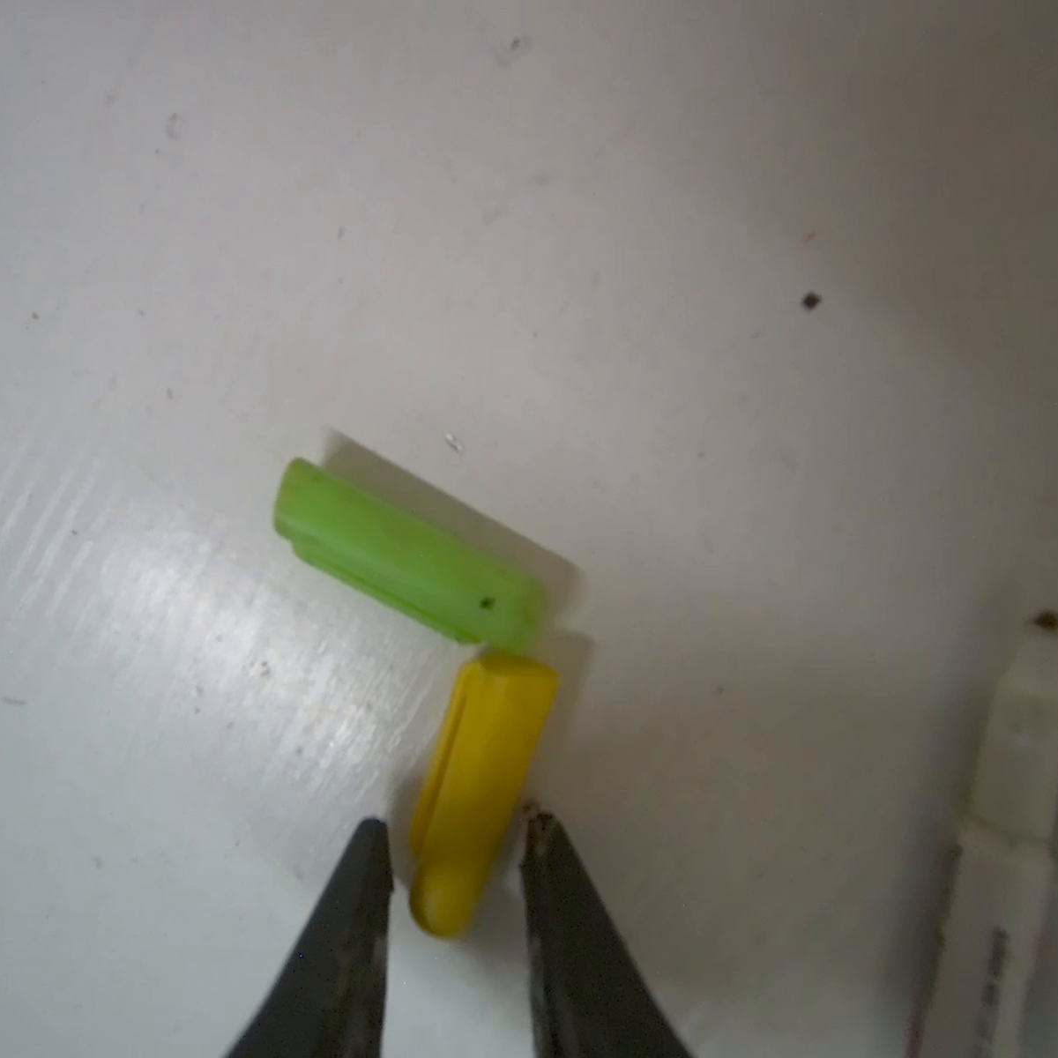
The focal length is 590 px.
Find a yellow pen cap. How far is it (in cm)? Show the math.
Pixel: (503, 689)
Opposite edges: (424, 929), (516, 657)
Apparent size = sqrt((516 - 424)**2 + (929 - 657)**2) = 287 px
Physical size ~ 4.3 cm
Distance from the camera = focal length * physical size / apparent size = 590 * 4.3 / 287 = 8.8 cm
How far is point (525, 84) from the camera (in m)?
0.085
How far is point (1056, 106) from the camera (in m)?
0.079
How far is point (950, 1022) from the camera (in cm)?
8.8
